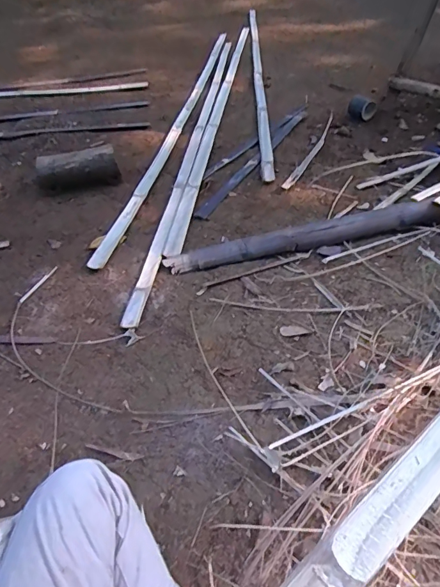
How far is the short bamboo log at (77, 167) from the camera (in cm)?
156.5
